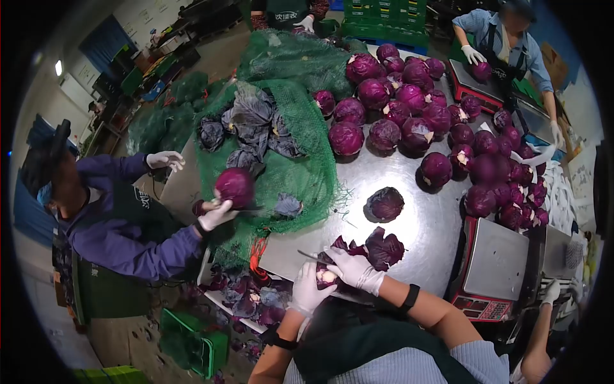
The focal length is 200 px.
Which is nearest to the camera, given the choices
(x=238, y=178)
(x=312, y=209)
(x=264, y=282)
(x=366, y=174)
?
(x=238, y=178)

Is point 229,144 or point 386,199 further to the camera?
point 229,144

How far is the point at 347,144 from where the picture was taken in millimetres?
595

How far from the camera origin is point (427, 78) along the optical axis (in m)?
0.583

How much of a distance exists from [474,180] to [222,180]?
2.766 ft

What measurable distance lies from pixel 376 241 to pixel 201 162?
72.1 cm

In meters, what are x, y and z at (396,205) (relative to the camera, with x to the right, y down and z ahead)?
(0.265, 0.050, 0.560)

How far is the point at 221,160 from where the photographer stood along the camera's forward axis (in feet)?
2.579

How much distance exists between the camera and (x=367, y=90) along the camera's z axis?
578 mm

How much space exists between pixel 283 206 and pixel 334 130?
29.2 centimetres

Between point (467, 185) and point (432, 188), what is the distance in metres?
0.176

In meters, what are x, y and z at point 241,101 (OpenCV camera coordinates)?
(-0.227, -0.295, 0.588)

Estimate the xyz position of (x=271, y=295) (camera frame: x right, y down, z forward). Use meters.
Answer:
(-0.164, 0.458, 0.753)

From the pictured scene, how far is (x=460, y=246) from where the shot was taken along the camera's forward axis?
47.4cm

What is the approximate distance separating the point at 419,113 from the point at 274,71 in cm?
61.1

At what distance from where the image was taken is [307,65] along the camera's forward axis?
70.8 centimetres

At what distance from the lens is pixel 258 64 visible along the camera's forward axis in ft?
2.295

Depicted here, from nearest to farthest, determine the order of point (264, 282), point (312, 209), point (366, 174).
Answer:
point (312, 209) → point (366, 174) → point (264, 282)

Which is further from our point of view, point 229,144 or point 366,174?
point 229,144

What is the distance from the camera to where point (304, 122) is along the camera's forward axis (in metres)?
0.611

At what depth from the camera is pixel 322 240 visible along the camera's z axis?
58.3cm

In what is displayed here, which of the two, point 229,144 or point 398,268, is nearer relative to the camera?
point 398,268

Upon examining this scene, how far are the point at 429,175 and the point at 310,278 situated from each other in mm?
452
